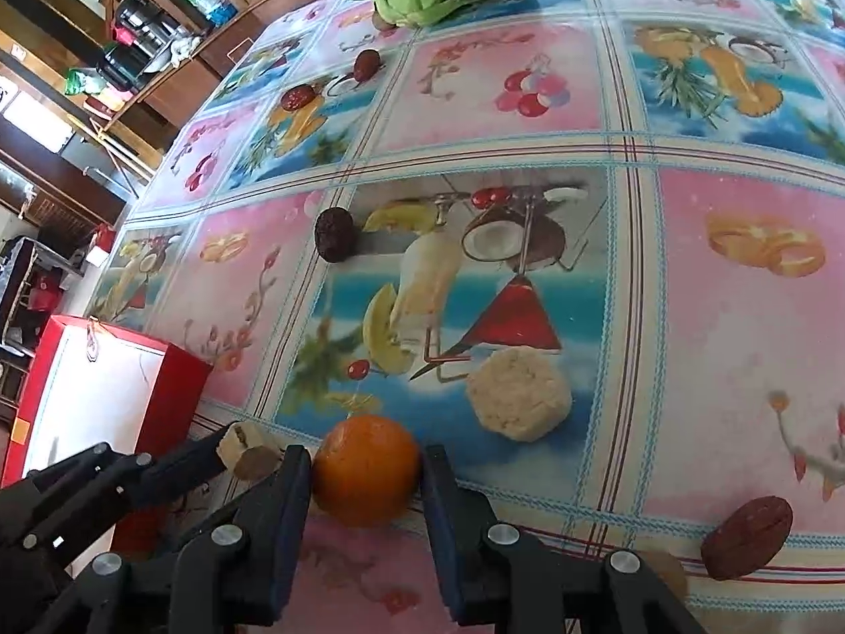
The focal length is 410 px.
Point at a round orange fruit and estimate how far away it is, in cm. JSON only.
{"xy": [367, 470], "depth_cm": 11.0}
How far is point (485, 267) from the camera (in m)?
0.148
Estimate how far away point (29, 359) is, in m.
2.800
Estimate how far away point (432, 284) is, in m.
0.157
